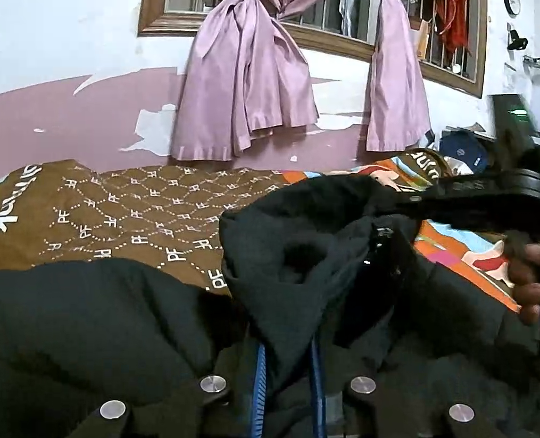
deeper of the point at x=232, y=154 and the point at x=341, y=156 - The point at x=341, y=156.
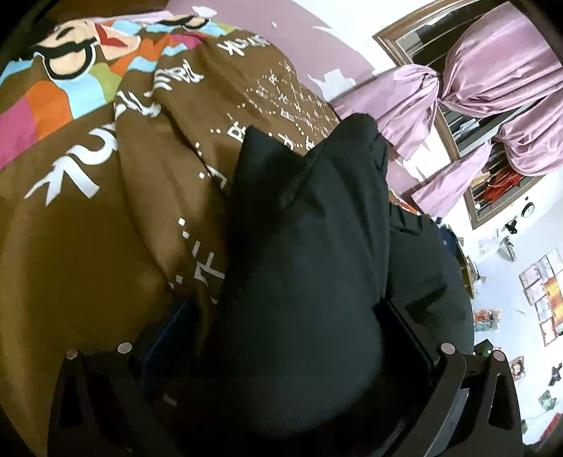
deeper of the point at x=196, y=84 and the point at x=415, y=105 - The point at x=415, y=105.
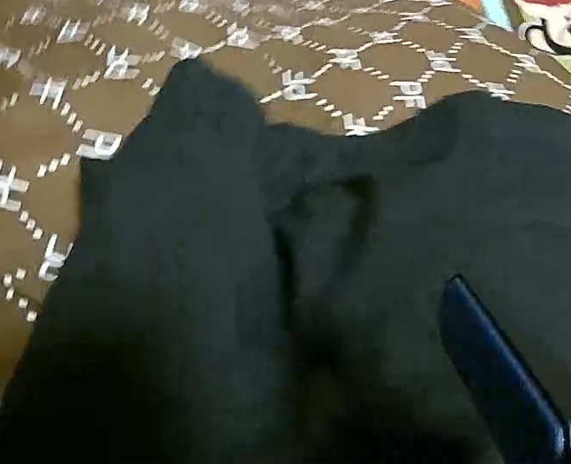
deeper of the point at x=511, y=153 and the point at x=172, y=459 - The point at x=511, y=153.
